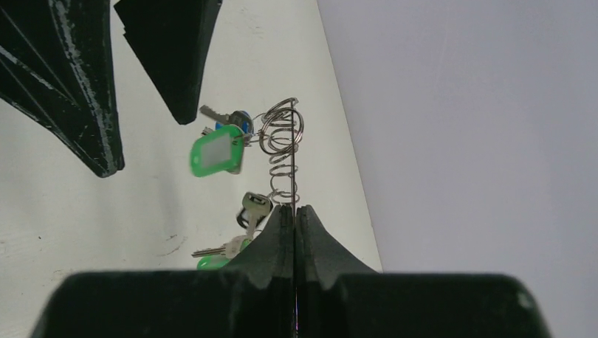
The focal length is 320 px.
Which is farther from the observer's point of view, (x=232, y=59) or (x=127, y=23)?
(x=232, y=59)

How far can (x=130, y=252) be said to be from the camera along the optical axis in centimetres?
35.9

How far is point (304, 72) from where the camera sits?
0.67 m

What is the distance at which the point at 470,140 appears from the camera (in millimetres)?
583

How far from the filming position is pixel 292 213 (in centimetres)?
13.1

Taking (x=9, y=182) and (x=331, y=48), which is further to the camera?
(x=331, y=48)

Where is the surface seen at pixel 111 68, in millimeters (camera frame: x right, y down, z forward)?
(-74, -40, 125)

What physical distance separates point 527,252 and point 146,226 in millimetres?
606

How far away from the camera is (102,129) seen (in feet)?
0.44

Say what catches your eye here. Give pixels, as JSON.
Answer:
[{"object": "keyring wire", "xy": [292, 157]}, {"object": "green tag", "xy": [215, 152]}]

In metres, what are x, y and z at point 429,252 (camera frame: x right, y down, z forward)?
(0.268, 0.173, 0.653)

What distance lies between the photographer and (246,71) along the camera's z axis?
1.805 feet

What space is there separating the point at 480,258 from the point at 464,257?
1.11 inches

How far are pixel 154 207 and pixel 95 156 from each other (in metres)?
0.27

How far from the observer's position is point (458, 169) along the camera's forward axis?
1.975ft

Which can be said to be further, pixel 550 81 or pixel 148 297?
pixel 550 81

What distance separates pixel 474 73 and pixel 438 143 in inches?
5.40

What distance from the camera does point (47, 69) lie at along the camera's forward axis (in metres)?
0.12
